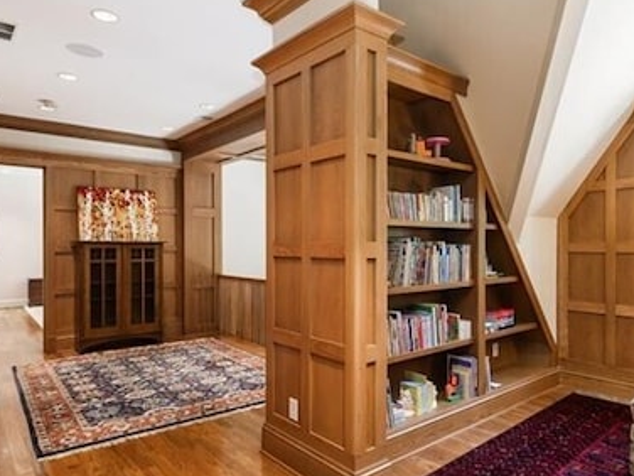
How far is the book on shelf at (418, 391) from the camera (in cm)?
302.5
